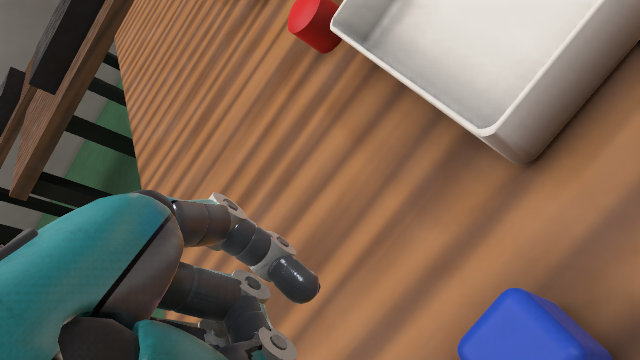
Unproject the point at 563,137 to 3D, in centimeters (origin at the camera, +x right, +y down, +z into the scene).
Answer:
(10.2, -1.8, 20.1)

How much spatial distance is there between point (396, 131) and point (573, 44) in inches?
4.49

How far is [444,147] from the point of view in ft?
0.809

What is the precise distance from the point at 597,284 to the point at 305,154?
0.674 ft

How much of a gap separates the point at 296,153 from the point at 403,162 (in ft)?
0.339

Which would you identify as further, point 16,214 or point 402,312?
point 16,214

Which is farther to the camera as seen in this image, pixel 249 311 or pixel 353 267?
pixel 353 267

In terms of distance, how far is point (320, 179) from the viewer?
0.314 meters

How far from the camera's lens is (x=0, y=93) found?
2498 mm

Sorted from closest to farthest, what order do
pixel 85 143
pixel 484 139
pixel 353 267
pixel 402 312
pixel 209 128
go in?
pixel 484 139
pixel 402 312
pixel 353 267
pixel 209 128
pixel 85 143

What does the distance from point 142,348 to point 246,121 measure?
37.7 centimetres

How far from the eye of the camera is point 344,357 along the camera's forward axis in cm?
24.7

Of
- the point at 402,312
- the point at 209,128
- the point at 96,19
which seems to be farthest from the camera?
the point at 96,19

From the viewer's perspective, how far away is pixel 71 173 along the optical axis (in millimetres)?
4502

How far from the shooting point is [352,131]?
12.09 inches

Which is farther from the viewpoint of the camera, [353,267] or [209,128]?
[209,128]

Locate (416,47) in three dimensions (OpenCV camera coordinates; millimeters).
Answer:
(57, -79, 285)

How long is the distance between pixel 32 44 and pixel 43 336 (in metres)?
4.731

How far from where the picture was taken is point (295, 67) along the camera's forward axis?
39.1cm

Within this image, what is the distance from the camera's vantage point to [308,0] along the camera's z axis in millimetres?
340

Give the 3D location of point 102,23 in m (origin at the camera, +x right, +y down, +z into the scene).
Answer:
(-0.628, -0.452, 1.385)

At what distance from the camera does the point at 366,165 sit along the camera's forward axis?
28.6 centimetres

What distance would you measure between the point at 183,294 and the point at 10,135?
2.765m
